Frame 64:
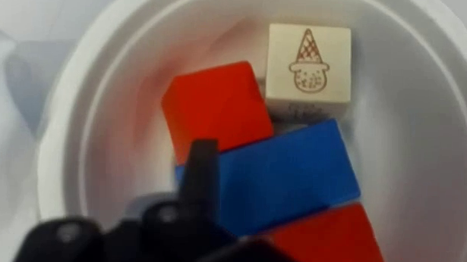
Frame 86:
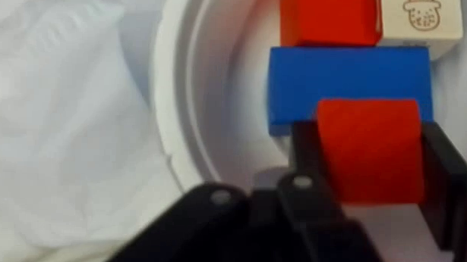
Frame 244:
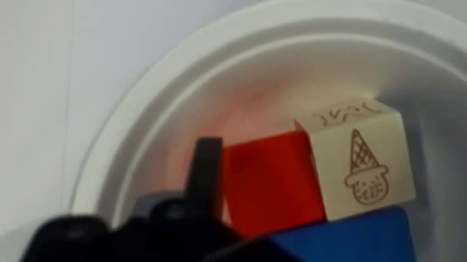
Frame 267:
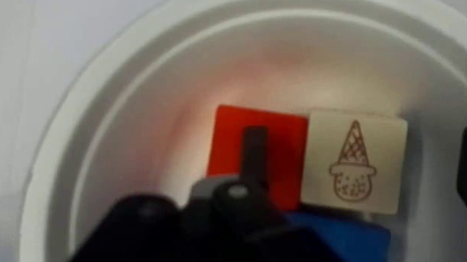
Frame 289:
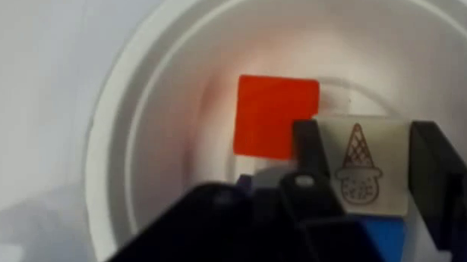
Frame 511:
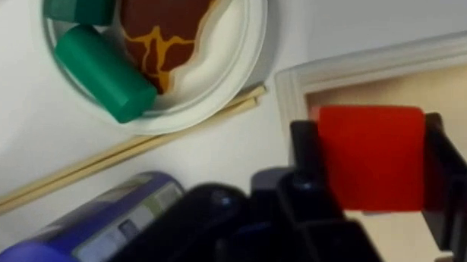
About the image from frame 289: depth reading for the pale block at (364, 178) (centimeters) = 16.4
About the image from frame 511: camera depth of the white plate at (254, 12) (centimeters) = 32.1
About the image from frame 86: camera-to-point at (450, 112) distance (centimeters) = 23.6
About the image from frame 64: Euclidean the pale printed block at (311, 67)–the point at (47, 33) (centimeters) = 11.2
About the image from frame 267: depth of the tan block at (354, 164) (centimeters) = 18.3
